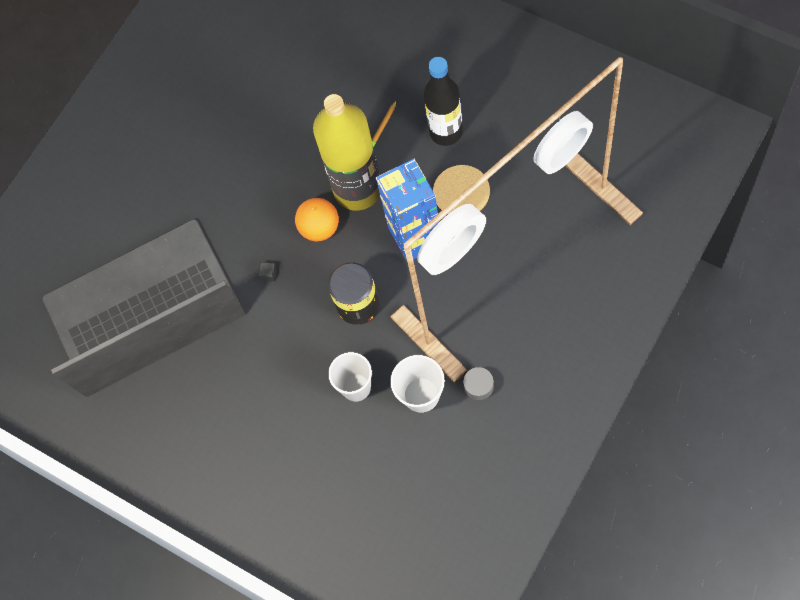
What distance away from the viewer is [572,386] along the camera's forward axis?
2155 mm

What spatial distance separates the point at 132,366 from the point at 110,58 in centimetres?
62.9

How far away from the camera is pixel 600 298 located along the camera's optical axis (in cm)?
220.3

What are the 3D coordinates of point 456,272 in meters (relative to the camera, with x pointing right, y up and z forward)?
(0.097, 0.047, 2.243)

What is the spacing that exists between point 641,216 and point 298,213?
0.59 m

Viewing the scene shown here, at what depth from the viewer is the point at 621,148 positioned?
7.531 ft

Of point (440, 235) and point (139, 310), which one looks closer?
point (440, 235)

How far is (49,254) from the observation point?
2325mm

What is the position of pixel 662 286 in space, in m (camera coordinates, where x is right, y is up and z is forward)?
(0.443, 0.023, 2.201)

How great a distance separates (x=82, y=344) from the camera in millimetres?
2246

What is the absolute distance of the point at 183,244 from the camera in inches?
90.33

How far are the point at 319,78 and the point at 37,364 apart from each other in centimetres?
72.0

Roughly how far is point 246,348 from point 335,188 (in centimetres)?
31.4

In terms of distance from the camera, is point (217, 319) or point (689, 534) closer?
point (217, 319)

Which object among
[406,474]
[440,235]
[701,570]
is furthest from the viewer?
[701,570]

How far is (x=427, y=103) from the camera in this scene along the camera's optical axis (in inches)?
86.86

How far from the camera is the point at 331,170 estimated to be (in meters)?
2.17
